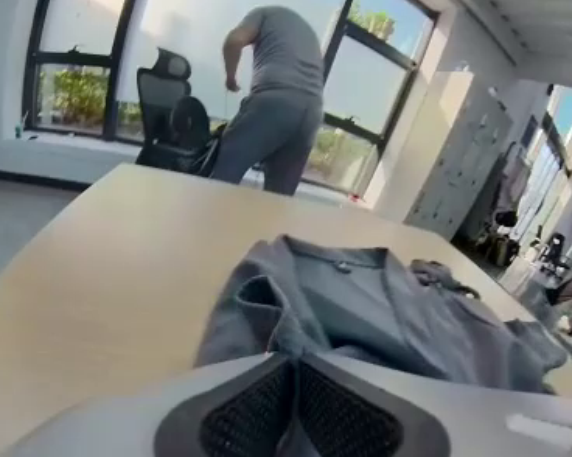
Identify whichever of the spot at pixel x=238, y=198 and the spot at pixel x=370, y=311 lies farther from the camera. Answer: spot at pixel x=238, y=198
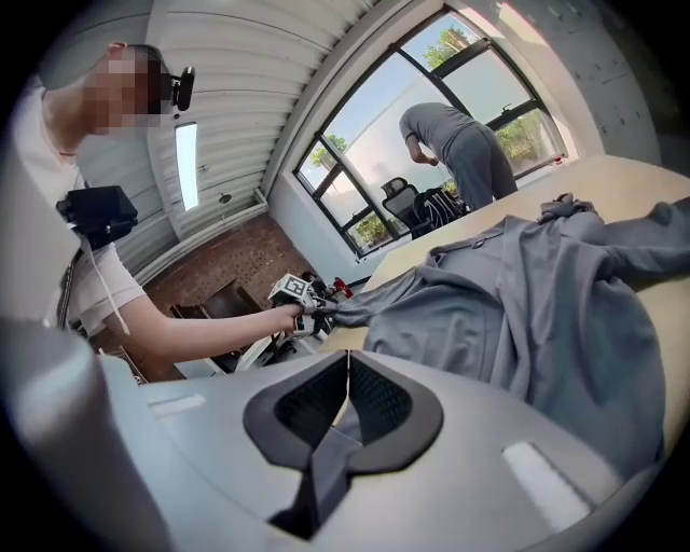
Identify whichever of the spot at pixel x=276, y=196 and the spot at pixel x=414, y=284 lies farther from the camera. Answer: spot at pixel x=276, y=196
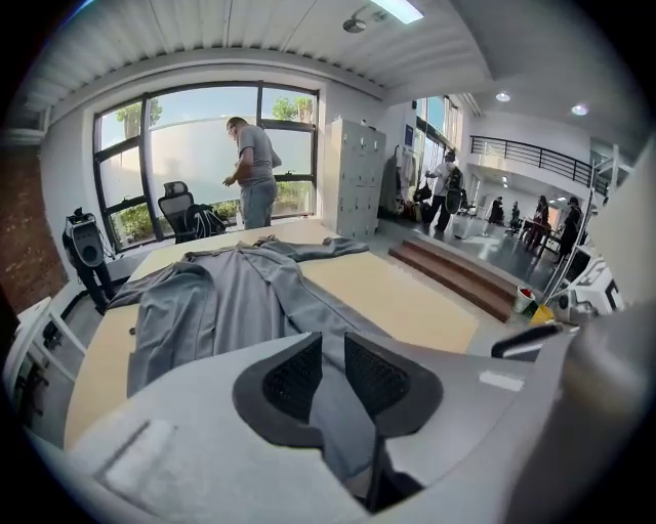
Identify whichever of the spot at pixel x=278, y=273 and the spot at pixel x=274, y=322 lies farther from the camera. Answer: spot at pixel x=278, y=273
